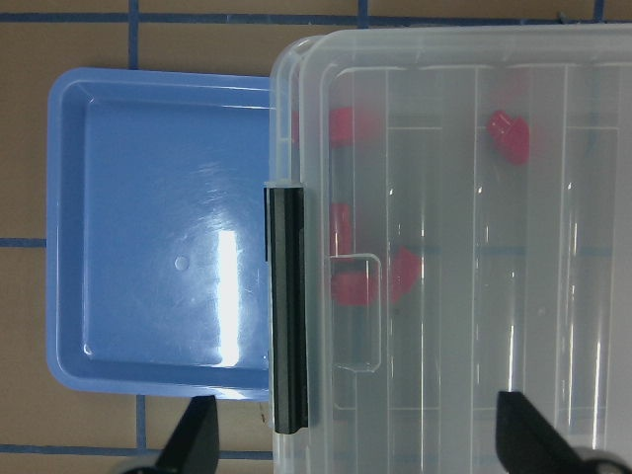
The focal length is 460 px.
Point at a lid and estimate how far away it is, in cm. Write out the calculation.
Position in the image: (156, 286)
Opposite edges: (157, 393), (159, 72)
Apparent span = √((159 − 157)² + (393 − 72)²) = 321 px
True span ≈ 32.3 cm
Depth = focal length × true span / apparent span = 460 × 32.3 / 321 = 46.3 cm
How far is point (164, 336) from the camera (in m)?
0.492
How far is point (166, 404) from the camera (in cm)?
50.1
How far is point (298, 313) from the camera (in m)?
0.313
